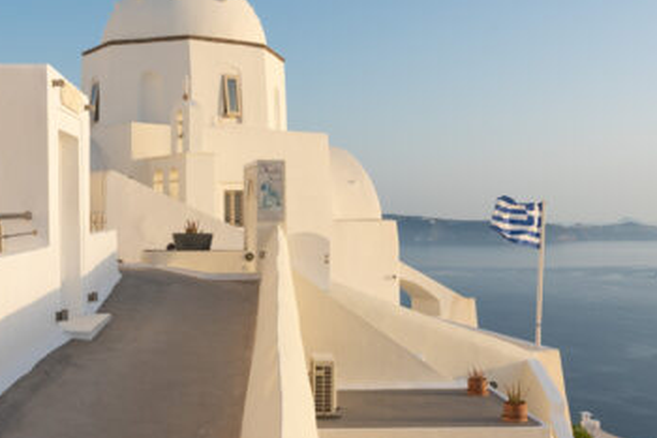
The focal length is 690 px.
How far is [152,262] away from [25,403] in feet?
33.8

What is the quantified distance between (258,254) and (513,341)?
7568 mm

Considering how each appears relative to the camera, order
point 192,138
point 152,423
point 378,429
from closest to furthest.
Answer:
point 152,423
point 378,429
point 192,138

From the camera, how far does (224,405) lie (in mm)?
5676

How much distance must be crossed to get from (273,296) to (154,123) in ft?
84.7

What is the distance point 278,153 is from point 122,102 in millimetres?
8281

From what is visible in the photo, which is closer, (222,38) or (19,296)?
(19,296)

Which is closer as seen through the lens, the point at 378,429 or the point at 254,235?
the point at 378,429

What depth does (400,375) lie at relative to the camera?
1173 cm

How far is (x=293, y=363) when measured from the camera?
354 centimetres

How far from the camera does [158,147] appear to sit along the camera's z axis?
27240 mm

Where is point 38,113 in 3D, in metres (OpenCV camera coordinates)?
(-2.99, -1.08, 6.95)

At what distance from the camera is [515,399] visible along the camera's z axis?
9.35 m

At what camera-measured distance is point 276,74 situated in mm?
33041

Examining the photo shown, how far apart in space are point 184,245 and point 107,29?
19.3 m

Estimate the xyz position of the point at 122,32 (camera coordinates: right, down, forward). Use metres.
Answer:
(-9.39, -8.49, 31.01)

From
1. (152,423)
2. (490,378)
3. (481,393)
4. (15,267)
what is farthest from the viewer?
(490,378)

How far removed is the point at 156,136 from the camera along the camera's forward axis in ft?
89.4

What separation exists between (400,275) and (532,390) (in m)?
19.7

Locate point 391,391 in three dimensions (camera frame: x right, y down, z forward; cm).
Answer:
(101, 281, 1146)

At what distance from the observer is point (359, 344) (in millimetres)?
11804

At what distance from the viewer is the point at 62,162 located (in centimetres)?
853

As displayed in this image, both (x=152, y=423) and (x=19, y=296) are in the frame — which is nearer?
(x=152, y=423)
